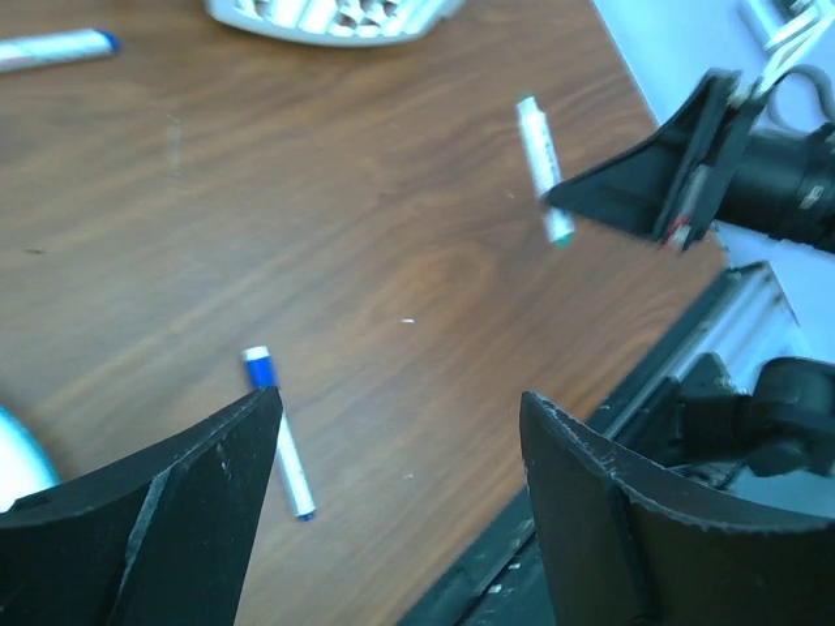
Operator: If the white pen located at 256,357 started tipping sideways toward the sharply focused white-barrelled marker pen located at 535,133, which side of the white pen located at 256,357, right or left as the camera sees it, would need a brace?
(A) left (B) right
Robot: (B)
Operator: If this photo were mirrored horizontally, would the white pen located at 256,357 appear to the left or right of the sharply focused white-barrelled marker pen located at 535,133?
(A) right (B) left
Robot: (A)
Operator: Which is nearer to bumping into the top border of the picture: the white pen located at 256,357 or the sharply focused white-barrelled marker pen located at 535,133?
(A) the white pen (B) the sharply focused white-barrelled marker pen
Robot: (B)
Operator: After mirroring the image left-to-right, which would appear higher, the white pen located at 256,357 or the sharply focused white-barrelled marker pen located at 535,133?
(A) the sharply focused white-barrelled marker pen (B) the white pen
Robot: (A)
